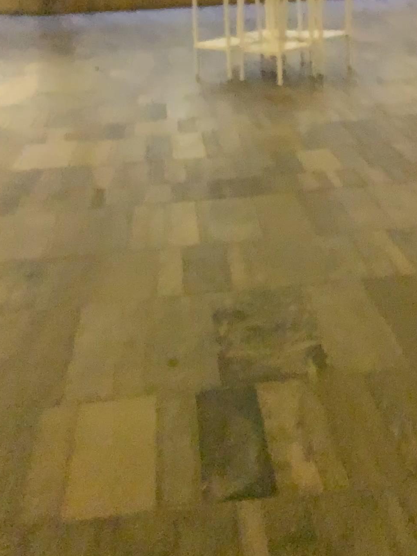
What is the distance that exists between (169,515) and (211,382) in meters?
0.53

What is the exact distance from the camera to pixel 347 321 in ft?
7.53

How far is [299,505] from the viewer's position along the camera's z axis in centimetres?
157

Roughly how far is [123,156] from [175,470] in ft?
9.34

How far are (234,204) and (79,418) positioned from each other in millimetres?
1681

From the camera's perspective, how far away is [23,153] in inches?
176

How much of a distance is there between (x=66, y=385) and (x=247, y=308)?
0.69 meters

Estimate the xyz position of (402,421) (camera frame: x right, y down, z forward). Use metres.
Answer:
(0.51, 0.38, 1.81)

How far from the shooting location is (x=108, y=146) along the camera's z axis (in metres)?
4.47

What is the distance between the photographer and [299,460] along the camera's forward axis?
171 centimetres

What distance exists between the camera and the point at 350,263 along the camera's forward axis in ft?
8.82

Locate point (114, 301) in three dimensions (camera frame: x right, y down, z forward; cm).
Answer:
(-34, 9, 254)

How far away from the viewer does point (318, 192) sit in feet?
11.3

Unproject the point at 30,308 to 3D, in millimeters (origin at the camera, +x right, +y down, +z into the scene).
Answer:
(-641, 109, 2543)

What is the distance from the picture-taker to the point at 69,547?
4.99 ft

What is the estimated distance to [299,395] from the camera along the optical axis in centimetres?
196
